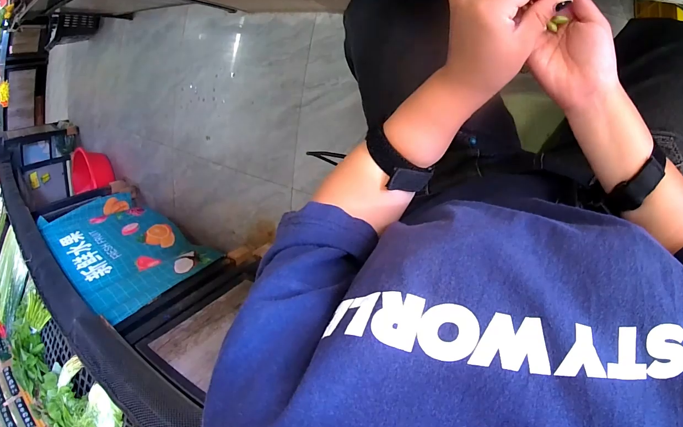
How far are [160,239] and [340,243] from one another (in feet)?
4.530

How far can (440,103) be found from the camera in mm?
247

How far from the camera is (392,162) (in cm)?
27.8

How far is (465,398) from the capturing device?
0.469ft

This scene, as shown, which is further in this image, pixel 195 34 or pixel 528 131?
pixel 195 34

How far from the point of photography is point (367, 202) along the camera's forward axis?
0.290 m

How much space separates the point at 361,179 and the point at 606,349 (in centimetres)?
22.7

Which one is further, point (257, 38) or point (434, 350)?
point (257, 38)

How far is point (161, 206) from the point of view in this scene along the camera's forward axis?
176.7 cm

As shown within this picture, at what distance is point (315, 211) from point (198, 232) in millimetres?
1465

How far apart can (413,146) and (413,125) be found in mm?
17

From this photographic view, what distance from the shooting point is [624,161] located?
18.8 cm

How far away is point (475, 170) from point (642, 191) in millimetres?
198

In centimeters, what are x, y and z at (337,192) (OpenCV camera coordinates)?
(-0.4, -1.8, 30.5)

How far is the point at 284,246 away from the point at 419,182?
5.06 inches

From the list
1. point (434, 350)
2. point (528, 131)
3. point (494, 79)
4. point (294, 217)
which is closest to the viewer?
point (434, 350)

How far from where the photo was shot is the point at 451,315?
0.172m

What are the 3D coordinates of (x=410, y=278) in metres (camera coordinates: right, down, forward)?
(0.038, 0.038, 0.190)

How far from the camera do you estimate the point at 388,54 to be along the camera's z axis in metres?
0.395

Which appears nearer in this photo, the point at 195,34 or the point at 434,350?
the point at 434,350

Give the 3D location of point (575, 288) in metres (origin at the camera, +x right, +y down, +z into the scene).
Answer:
(0.132, 0.048, 0.160)

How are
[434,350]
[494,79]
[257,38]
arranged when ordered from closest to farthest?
[434,350]
[494,79]
[257,38]

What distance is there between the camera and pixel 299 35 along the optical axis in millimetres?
1092
